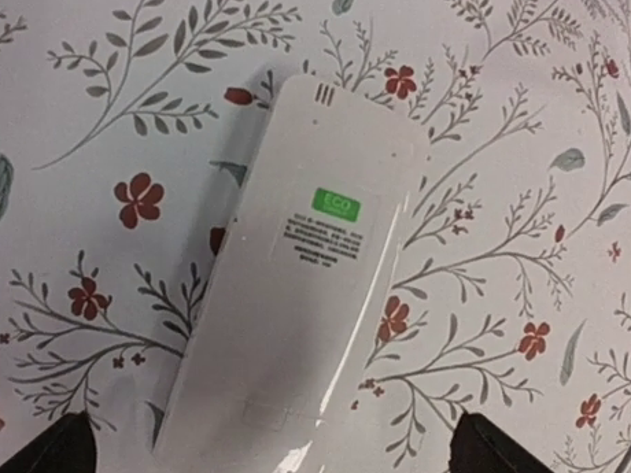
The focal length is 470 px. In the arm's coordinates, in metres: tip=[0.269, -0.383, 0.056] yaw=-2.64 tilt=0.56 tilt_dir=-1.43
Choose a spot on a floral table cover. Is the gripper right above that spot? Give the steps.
Floral table cover: pixel (66, 55)
Going straight down, the gripper lands at: (244, 394)
Gap right in the image ≈ -0.060 m
Gap up in the image ≈ 0.107 m
Image right, in the arm's axes = (cos(yaw), sin(yaw)) = (cos(-2.64), sin(-2.64)) = (-0.877, -0.481)
Image up, in the arm's axes = (-sin(yaw), cos(yaw)) = (0.481, -0.877)
Move = gap right × image right + gap up × image up = -0.060 × (-0.877, -0.481) + 0.107 × (0.481, -0.877) = (0.104, -0.065) m
Target = tip + move = (0.269, -0.383) + (0.104, -0.065) = (0.373, -0.448) m
Length of the move = √(0.104² + (-0.065)²) = 0.123 m
Lined up (within 0.02 m)? 0.123 ≥ 0.02, so no
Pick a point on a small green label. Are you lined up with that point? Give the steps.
Small green label: pixel (328, 202)
Going straight down, the gripper lands at: (244, 394)
Gap right in the image ≈ 0.026 m
Gap up in the image ≈ 0.058 m
Image right, in the arm's axes = (cos(yaw), sin(yaw)) = (cos(-2.64), sin(-2.64)) = (-0.877, -0.481)
Image up, in the arm's axes = (-sin(yaw), cos(yaw)) = (0.481, -0.877)
Move = gap right × image right + gap up × image up = 0.026 × (-0.877, -0.481) + 0.058 × (0.481, -0.877) = (0.005, -0.063) m
Target = tip + move = (0.269, -0.383) + (0.005, -0.063) = (0.274, -0.446) m
Length of the move = √(0.005² + (-0.063)²) = 0.063 m
Lined up (within 0.02 m)? 0.063 ≥ 0.02, so no
